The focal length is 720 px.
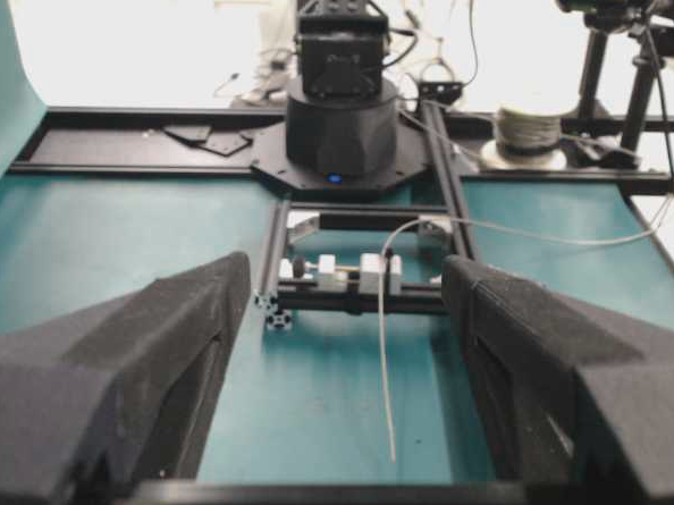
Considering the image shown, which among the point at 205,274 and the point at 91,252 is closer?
the point at 205,274

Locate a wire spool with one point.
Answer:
[527,126]

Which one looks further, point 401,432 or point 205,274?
point 401,432

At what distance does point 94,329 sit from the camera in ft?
0.344

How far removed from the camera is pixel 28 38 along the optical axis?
4.107 feet

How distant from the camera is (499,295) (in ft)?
0.422

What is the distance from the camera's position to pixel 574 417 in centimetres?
9.9

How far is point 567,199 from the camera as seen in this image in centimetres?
77.6

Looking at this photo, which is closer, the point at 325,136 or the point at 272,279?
the point at 272,279

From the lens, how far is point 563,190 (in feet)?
2.603

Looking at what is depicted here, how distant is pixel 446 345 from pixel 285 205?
213 mm

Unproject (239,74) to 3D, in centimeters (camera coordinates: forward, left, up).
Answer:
(111.3, 15.0, 27.6)

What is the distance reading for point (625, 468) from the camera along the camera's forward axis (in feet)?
0.291

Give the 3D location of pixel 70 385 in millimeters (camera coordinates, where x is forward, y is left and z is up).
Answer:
(90, 33, -17)

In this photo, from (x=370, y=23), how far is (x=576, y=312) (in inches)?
25.26

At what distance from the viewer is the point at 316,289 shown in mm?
581

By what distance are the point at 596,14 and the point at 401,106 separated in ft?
0.936

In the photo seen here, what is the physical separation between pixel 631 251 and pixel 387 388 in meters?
0.313
